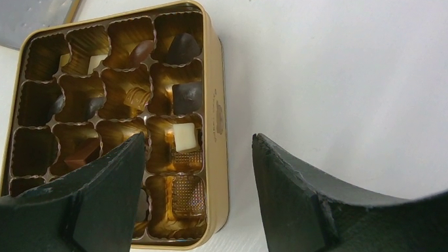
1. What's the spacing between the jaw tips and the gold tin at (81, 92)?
0.153 m
